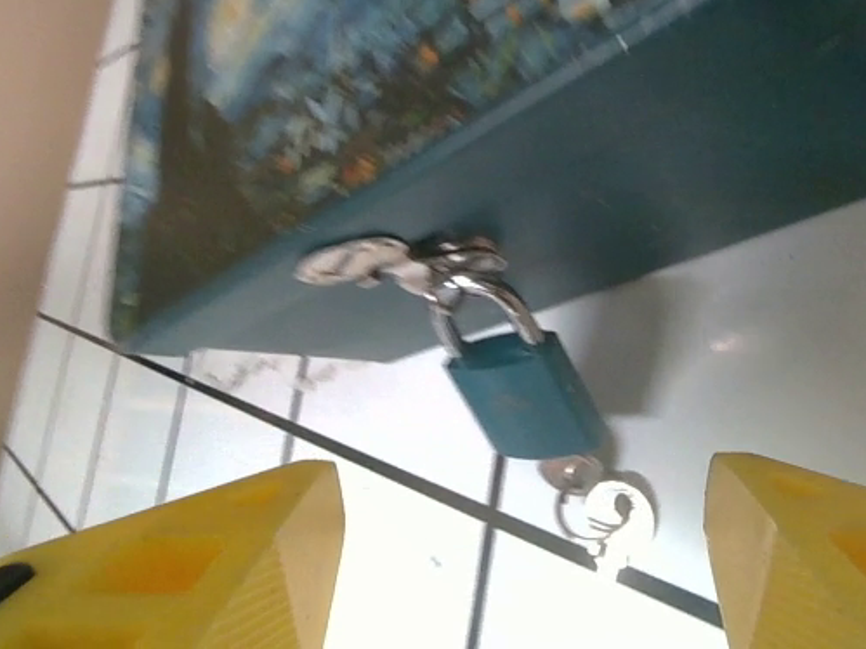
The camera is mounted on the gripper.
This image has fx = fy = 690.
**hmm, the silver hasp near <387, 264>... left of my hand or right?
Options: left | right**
left

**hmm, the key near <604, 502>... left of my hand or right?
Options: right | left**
right

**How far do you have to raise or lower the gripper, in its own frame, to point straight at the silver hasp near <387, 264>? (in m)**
0.019 meters up

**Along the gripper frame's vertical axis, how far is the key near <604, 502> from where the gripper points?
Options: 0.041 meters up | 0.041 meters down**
0.041 meters down

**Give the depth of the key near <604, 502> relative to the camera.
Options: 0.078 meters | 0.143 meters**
0.143 meters

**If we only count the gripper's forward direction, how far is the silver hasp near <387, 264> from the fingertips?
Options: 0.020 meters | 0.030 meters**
0.030 meters

